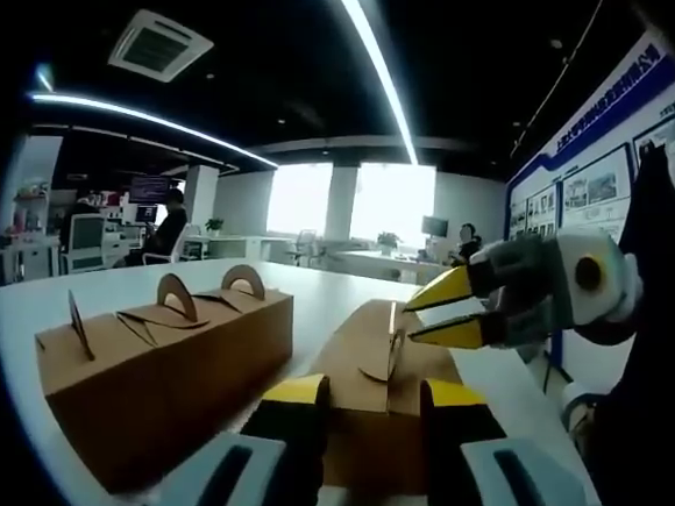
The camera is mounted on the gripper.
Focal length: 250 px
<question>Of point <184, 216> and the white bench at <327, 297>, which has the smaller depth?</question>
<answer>the white bench at <327, 297></answer>
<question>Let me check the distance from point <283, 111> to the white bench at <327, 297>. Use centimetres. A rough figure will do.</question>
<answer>354 cm</answer>
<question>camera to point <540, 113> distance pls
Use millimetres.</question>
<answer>1868 mm</answer>
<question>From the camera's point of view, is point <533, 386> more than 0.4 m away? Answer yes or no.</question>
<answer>no</answer>
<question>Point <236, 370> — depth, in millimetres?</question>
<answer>198 mm</answer>
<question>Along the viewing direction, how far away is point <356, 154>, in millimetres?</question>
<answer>4903 mm</answer>
